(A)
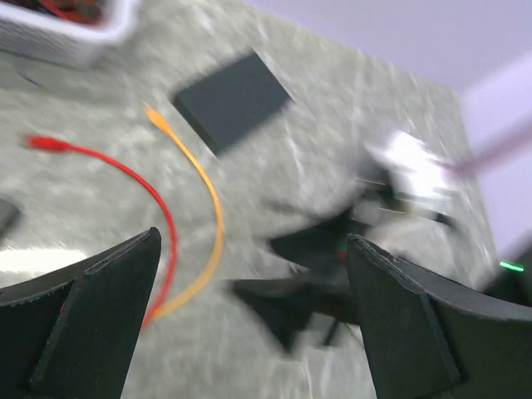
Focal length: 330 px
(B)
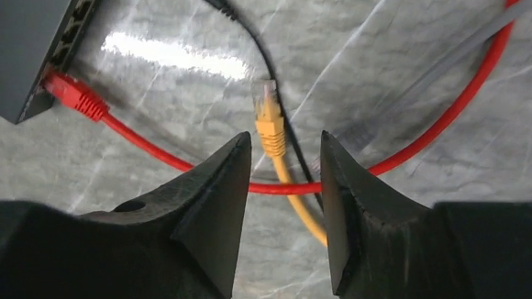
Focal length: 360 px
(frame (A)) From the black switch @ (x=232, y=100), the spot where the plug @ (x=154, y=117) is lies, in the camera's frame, 9.6 centimetres left, 3.3 centimetres down and 3.6 centimetres back.
